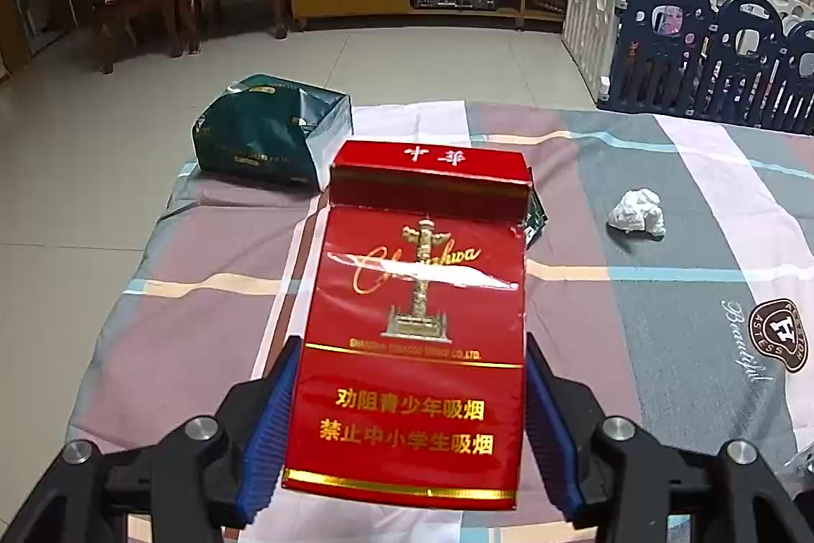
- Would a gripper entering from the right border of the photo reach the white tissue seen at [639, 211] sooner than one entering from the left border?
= yes
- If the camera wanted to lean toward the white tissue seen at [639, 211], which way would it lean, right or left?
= right
